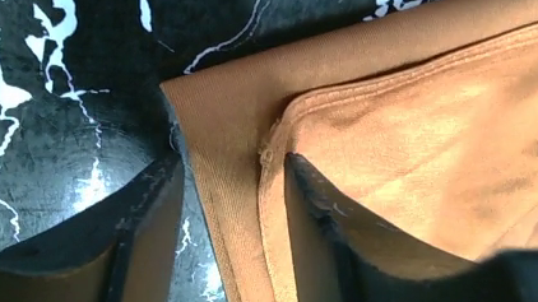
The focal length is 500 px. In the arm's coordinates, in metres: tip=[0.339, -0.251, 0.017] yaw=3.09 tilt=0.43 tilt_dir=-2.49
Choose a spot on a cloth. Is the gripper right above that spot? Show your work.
Cloth: at (478, 115)
Going straight down, the gripper lands at: (231, 164)
Gap right in the image: about 0.089 m
Gap up in the image: about 0.001 m
Image right, in the arm's axes = (cos(yaw), sin(yaw)) = (cos(3.09), sin(3.09)) = (-0.999, 0.052)
Image up, in the arm's axes = (-sin(yaw), cos(yaw)) = (-0.052, -0.999)
Move = gap right * image right + gap up * image up = 0.089 * (-0.999, 0.052) + 0.001 * (-0.052, -0.999) = (-0.089, 0.004) m
New position = tip + move = (0.339, -0.251) + (-0.089, 0.004) = (0.250, -0.247) m
Distance to move = sqrt((-0.089)^2 + 0.004^2) = 0.089 m
Lined up (within 0.02 m)? 0.089 >= 0.02, so no
